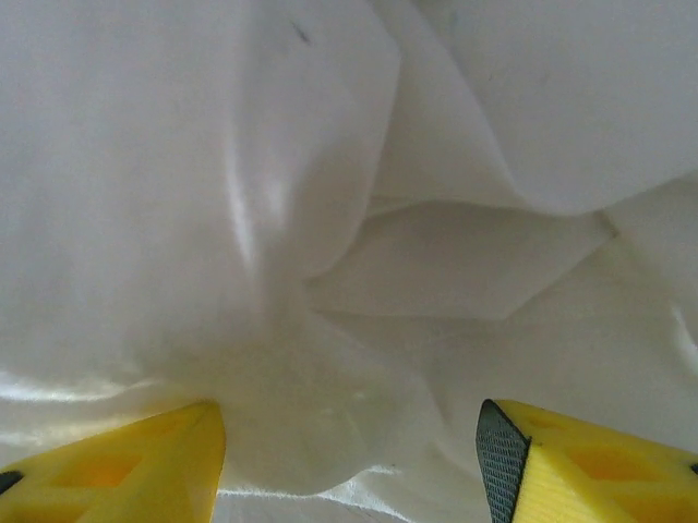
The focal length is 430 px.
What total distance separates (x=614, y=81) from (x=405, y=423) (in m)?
0.10

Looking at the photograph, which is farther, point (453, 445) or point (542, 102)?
point (453, 445)

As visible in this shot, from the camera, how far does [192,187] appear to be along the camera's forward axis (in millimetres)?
91

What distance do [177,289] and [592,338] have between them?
9.8cm

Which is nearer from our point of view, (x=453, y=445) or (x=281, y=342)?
(x=281, y=342)

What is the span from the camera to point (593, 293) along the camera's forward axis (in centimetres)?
10.2

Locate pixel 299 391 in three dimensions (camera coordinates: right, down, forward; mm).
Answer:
(-11, 31, 103)

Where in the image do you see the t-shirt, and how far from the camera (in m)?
[359,262], 0.116 m

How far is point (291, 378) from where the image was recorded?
0.10 m

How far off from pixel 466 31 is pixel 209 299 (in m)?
0.09

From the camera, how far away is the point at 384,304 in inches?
4.69

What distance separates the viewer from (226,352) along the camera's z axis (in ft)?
0.31

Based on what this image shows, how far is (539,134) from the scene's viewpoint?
0.341 ft

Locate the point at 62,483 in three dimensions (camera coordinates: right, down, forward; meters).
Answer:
(-0.043, 0.033, 0.064)

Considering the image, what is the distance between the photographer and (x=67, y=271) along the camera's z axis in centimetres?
9.3

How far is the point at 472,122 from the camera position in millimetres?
104

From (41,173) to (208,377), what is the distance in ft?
0.19
